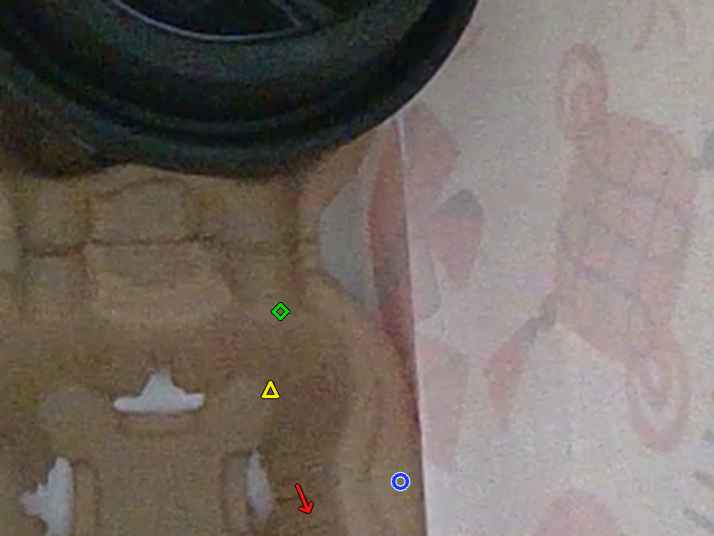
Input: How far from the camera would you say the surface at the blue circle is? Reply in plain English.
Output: Around 21.1 cm.
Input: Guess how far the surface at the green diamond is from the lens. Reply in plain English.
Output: Maybe 21.2 cm.
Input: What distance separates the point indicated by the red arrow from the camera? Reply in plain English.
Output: Maybe 21.8 cm.
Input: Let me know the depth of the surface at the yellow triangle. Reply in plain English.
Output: That's 22.3 cm.
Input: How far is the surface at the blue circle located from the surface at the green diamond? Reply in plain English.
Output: Straight line: 4.4 cm.
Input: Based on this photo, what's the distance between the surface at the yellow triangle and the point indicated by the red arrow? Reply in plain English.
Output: approx 2.8 cm
